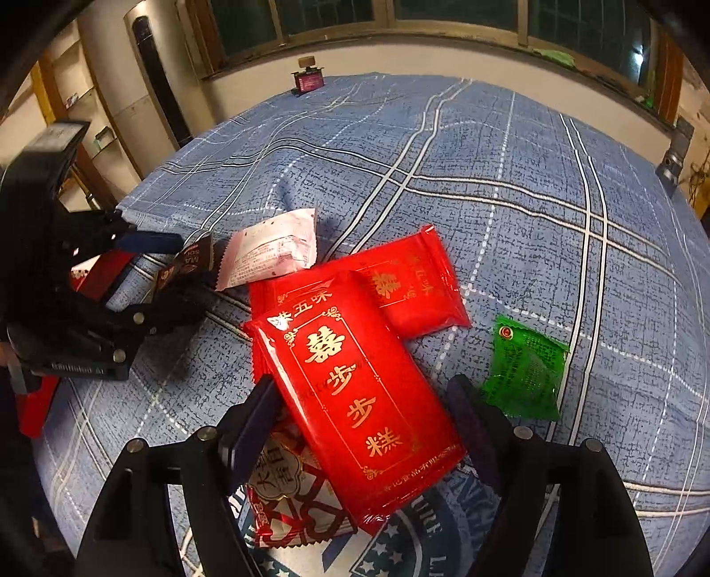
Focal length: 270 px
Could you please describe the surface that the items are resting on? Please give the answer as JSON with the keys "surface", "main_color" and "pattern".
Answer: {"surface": "cloth", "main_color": "blue", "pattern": "white crossing lines"}
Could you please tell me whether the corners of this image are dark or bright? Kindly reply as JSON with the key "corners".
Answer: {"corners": "dark"}
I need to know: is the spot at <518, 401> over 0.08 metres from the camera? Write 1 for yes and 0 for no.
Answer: 1
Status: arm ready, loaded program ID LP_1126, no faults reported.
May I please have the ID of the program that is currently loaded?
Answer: Program ID LP_1126
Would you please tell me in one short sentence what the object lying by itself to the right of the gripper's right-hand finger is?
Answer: It is a small, shiny green wrapped packet.
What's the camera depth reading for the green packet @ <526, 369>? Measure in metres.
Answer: Around 0.104 metres.
